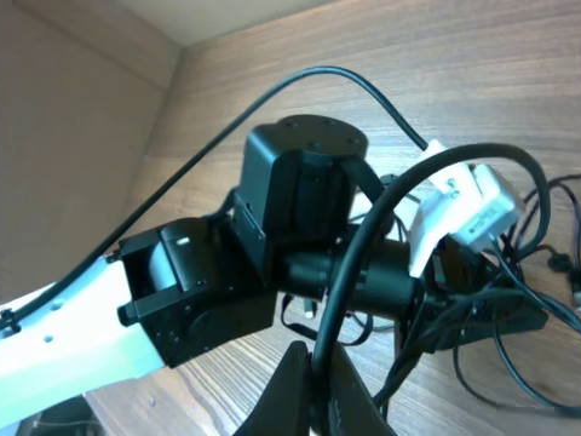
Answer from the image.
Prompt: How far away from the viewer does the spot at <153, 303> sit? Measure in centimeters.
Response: 20.7

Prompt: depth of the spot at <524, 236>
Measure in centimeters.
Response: 31.8

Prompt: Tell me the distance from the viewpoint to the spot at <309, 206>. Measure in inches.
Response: 8.7

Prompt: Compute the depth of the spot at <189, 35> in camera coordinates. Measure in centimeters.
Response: 89.9

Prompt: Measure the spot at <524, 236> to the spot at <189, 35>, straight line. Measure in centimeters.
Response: 83.7

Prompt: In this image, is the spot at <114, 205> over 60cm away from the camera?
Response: yes

